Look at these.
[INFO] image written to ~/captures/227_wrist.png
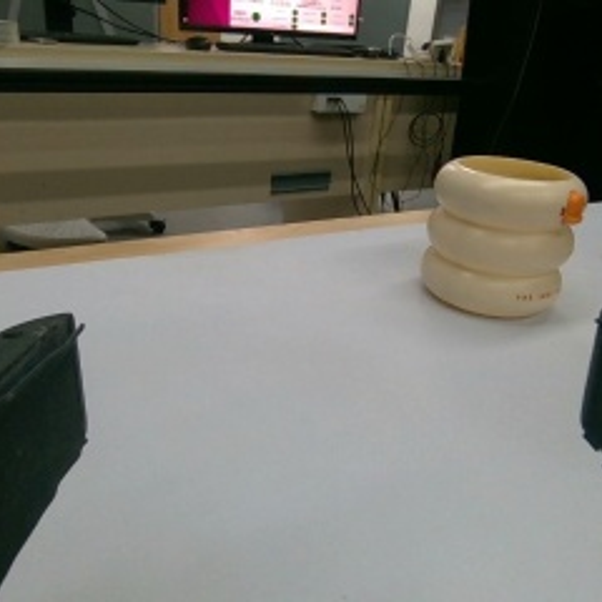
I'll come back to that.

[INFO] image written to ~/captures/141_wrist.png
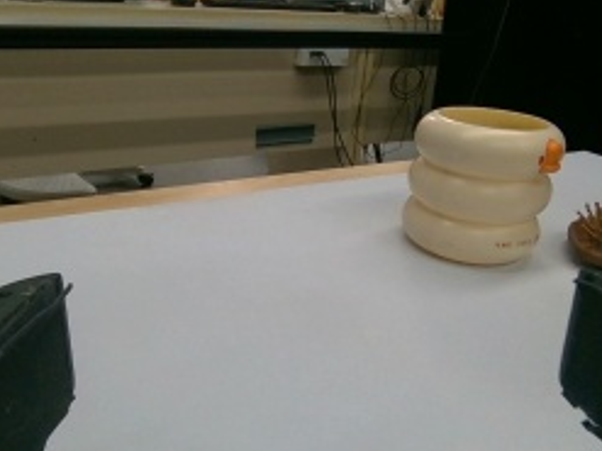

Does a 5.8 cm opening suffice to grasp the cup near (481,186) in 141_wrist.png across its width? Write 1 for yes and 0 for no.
0
